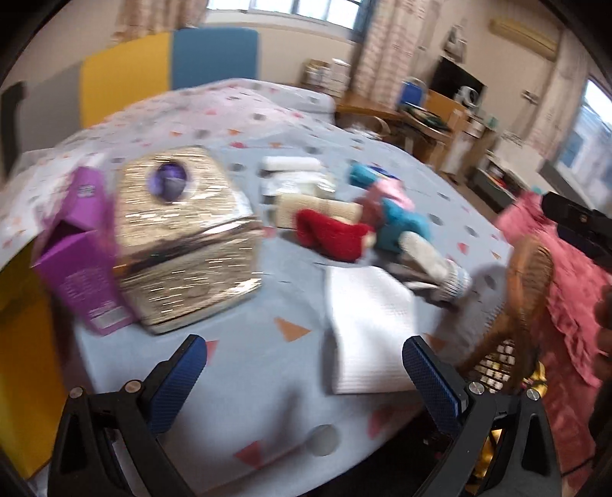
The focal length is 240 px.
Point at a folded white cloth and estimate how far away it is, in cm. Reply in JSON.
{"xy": [365, 327], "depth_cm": 23.1}
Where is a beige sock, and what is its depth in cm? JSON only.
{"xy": [318, 208], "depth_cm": 29.4}
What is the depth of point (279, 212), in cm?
30.1
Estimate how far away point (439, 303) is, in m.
0.272
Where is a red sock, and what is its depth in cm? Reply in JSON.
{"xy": [329, 235], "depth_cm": 27.1}
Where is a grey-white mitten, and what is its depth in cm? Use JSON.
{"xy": [432, 264], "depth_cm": 24.6}
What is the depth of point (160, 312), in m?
0.162
